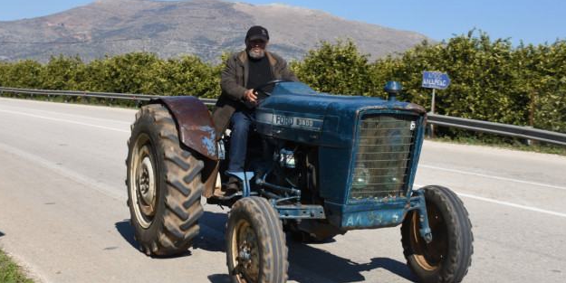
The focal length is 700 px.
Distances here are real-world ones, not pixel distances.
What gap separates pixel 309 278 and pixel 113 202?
409cm

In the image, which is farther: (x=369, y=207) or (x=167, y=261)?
(x=167, y=261)

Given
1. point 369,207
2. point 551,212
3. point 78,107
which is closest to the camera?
point 369,207

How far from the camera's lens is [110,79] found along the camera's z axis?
39557 millimetres

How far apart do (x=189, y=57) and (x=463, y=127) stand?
1854 centimetres

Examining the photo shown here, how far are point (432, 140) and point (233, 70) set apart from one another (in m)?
13.7

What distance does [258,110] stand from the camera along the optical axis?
605cm

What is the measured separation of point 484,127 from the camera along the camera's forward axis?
17.7 metres

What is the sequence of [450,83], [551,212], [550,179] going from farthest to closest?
[450,83], [550,179], [551,212]

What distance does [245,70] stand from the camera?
21.3 ft

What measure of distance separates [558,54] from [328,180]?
14.7 metres

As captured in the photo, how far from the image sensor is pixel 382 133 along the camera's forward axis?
5079mm

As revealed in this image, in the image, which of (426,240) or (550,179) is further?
(550,179)

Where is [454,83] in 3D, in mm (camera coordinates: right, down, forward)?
(4879, -1652, 19950)

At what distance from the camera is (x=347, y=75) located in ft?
77.1

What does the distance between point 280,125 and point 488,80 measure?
1486 cm

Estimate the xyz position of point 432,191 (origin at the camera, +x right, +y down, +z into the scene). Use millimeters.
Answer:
(1179, 393, 5526)

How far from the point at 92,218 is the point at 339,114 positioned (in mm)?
4107

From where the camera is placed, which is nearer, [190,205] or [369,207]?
[369,207]

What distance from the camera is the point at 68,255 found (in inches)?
251

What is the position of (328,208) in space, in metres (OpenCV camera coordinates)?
(0.33, 0.49, 5.18)

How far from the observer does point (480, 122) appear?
17.8 metres

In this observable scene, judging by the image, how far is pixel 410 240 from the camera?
5.72 metres
